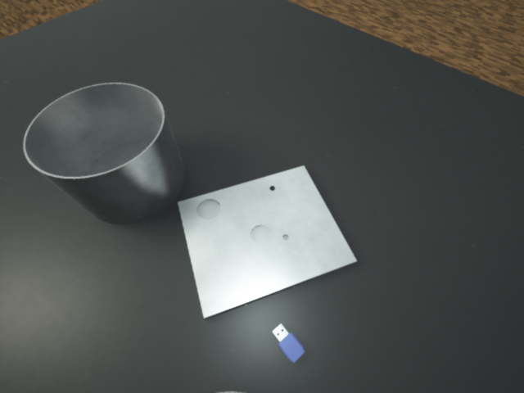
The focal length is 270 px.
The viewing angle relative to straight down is 32°.
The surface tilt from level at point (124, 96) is 90°.
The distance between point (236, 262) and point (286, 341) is 92 mm.
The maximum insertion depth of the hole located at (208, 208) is 5 mm.
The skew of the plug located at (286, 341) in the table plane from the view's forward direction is 40°.
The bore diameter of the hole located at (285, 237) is 7 mm.
